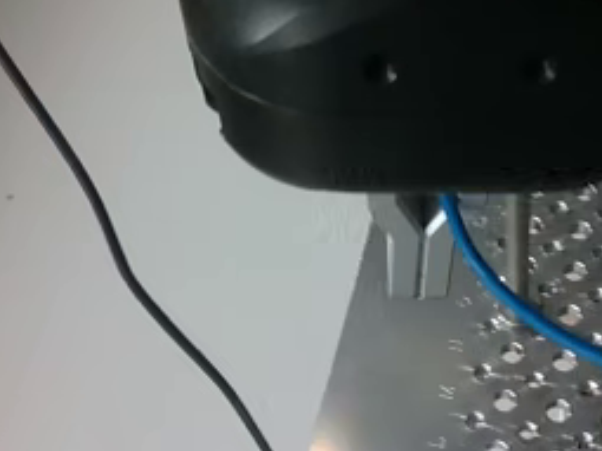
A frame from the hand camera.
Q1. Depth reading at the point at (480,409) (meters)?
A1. 0.273 meters.

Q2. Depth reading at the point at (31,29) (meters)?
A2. 1.417 meters.

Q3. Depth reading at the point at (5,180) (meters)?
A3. 1.261 meters.

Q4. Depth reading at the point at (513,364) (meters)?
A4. 0.278 meters.

